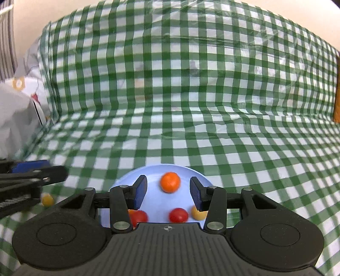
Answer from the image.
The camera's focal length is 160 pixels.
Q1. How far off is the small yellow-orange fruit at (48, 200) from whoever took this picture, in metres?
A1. 0.232 metres

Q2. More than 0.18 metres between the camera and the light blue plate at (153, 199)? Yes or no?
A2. Yes

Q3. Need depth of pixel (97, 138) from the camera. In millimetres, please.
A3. 408 millimetres

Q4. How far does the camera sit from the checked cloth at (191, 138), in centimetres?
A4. 40.4 centimetres

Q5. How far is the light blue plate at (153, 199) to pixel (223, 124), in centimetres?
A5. 29.8 centimetres

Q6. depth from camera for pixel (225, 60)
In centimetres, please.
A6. 46.3 centimetres

